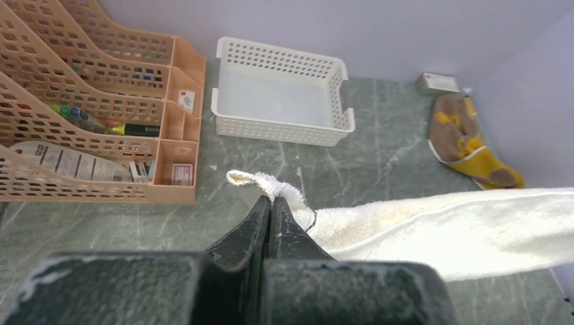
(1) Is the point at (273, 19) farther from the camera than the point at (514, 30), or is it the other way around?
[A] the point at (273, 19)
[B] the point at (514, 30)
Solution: [B]
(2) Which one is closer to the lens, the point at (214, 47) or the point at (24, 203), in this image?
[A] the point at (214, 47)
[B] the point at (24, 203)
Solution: [B]
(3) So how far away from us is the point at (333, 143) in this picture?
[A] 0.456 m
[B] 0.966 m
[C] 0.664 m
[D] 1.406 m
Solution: [C]
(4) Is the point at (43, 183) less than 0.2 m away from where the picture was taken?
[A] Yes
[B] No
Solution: [B]
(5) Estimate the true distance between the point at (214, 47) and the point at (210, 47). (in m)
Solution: 0.010 m.
